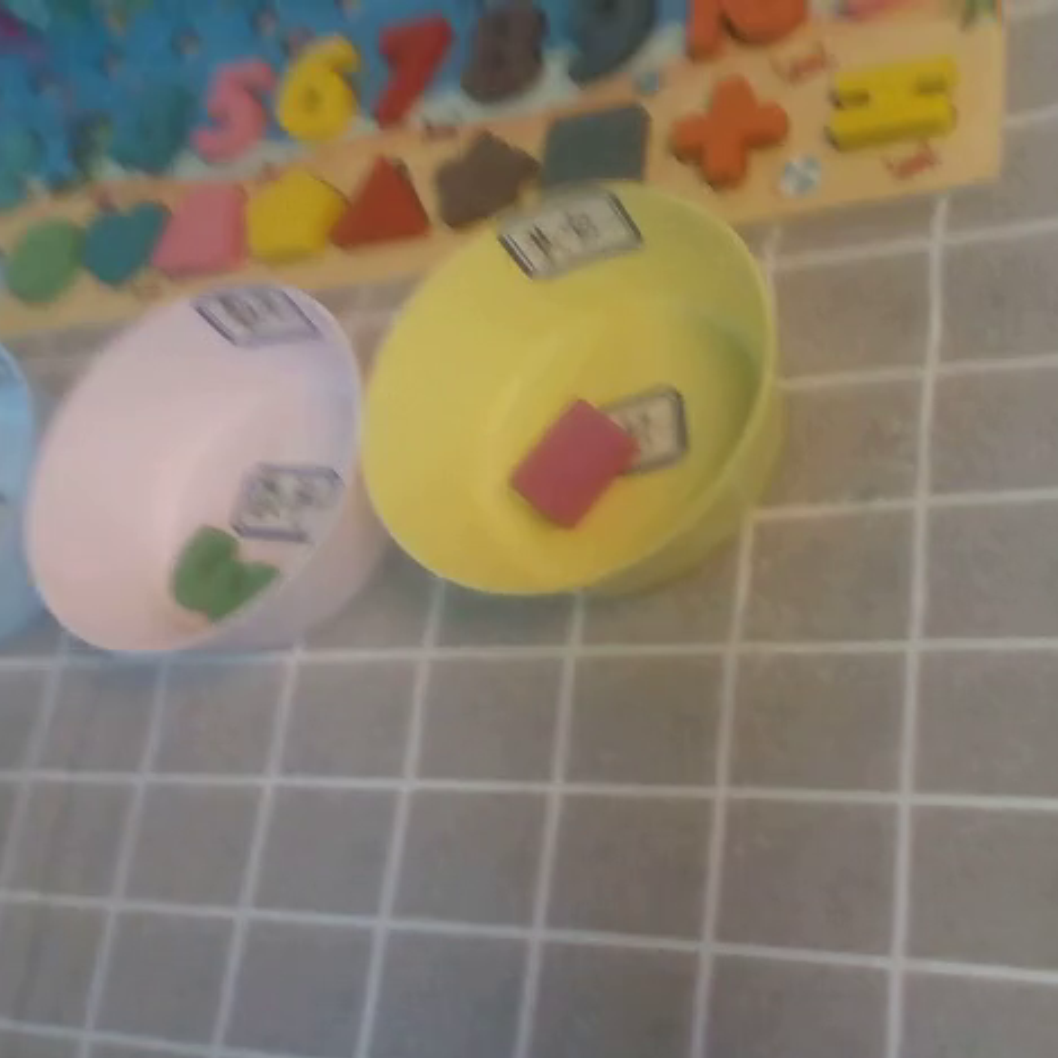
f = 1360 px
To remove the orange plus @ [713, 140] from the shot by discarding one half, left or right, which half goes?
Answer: right
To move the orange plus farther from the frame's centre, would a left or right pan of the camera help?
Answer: left
